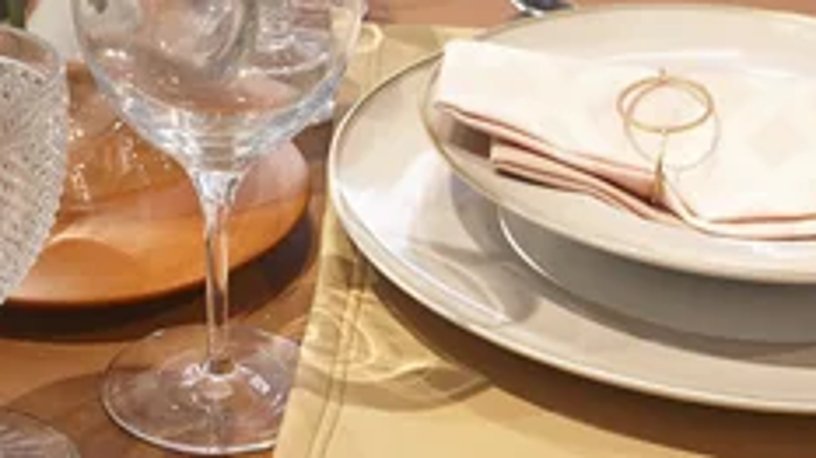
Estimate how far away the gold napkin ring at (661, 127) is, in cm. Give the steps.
Endpoints: (637, 77), (697, 164)
True size ~ 4.4 cm
Apparent size = sqrt((697 - 637)**2 + (164 - 77)**2) = 106 px
Focal length ~ 1960 px
Distance from the camera = focal length * true size / apparent size = 1960 * 4.4 / 106 = 81.4 cm
